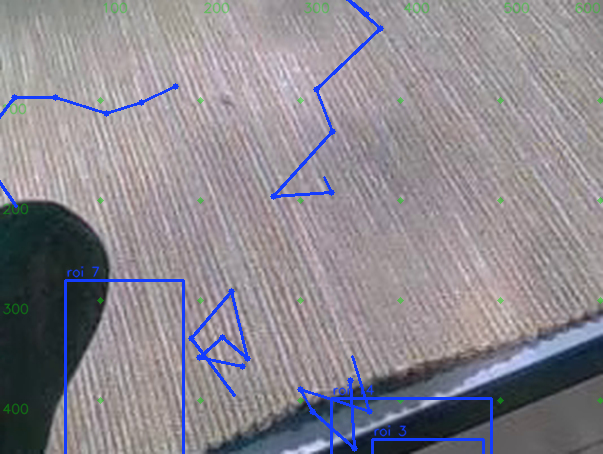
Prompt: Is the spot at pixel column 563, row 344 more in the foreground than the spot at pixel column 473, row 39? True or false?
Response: true

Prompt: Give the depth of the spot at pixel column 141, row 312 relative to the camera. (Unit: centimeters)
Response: about 17.9 cm

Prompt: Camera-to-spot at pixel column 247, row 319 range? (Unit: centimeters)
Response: about 17.5 cm

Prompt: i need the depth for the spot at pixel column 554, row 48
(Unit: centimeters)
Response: about 20.1 cm

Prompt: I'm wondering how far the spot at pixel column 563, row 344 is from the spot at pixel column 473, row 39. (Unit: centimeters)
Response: about 7.5 cm

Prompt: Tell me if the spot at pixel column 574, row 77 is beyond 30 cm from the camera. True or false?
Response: false

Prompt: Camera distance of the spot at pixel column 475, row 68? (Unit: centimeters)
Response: about 20.0 cm

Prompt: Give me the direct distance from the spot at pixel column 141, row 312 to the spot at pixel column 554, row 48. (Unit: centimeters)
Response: about 10.5 cm

